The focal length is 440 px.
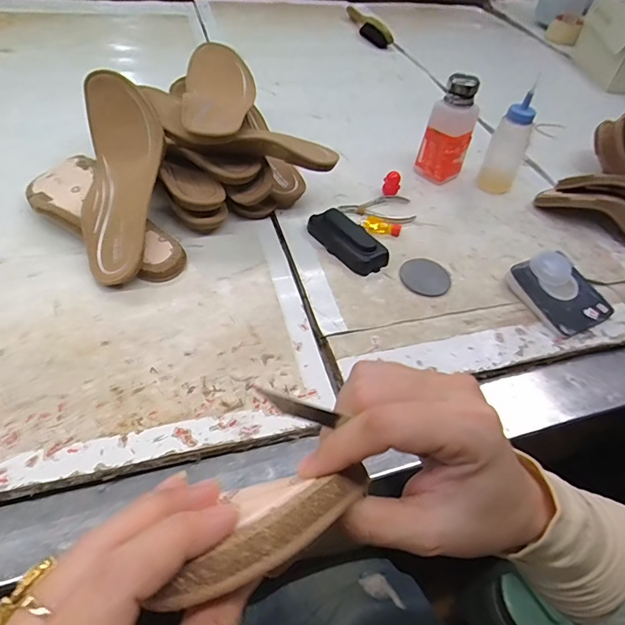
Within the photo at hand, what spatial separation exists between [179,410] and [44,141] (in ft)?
1.597

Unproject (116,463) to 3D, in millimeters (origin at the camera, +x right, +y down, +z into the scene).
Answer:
(-151, 116, 341)

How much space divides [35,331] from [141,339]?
97mm

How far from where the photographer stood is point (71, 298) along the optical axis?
0.444m

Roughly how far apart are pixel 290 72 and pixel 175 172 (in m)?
0.469

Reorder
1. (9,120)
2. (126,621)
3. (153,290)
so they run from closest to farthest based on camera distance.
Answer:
(126,621) → (153,290) → (9,120)

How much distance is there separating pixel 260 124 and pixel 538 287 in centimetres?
44.1

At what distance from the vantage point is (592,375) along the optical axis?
46.3 cm

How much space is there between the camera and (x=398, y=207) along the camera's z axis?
60.5 cm

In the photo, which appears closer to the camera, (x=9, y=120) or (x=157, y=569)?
(x=157, y=569)

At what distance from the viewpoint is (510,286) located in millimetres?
512

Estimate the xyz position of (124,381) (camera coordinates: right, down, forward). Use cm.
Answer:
(-16.6, 6.1, 39.0)

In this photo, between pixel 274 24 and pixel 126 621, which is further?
pixel 274 24

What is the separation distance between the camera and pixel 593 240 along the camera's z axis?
59.9 cm

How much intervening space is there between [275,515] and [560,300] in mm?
461

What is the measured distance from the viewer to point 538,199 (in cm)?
63.7

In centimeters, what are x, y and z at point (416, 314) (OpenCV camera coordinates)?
(11.2, 0.2, 47.8)

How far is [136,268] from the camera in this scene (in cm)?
45.8

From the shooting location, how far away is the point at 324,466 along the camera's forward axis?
179 millimetres

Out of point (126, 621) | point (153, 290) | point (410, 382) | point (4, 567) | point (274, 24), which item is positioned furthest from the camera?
point (274, 24)

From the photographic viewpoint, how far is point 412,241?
0.568 meters

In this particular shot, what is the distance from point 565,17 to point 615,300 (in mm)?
954

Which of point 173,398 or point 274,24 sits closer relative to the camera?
point 173,398
